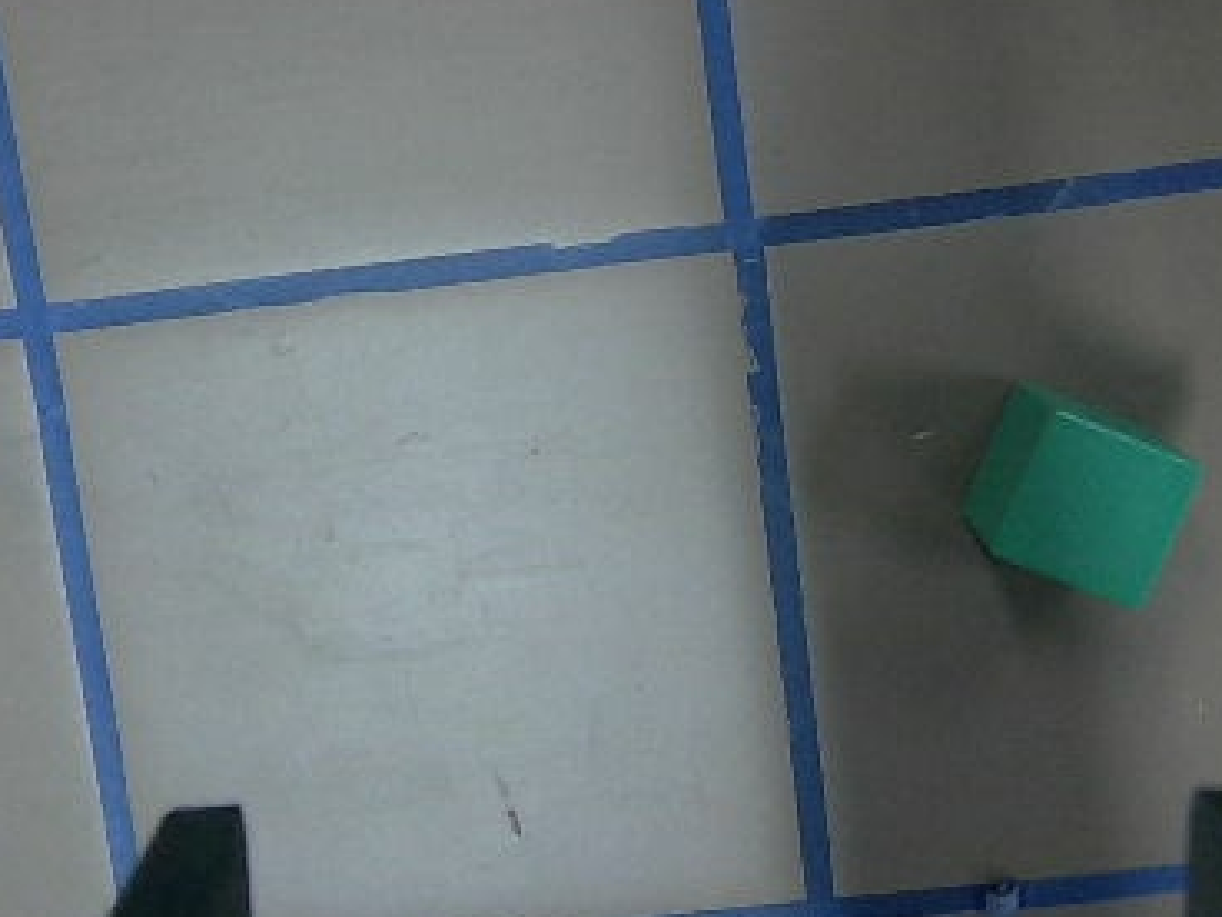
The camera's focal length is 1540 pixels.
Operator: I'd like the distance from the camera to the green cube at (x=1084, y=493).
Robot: 46 cm
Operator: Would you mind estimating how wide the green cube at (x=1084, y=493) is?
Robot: 6 cm
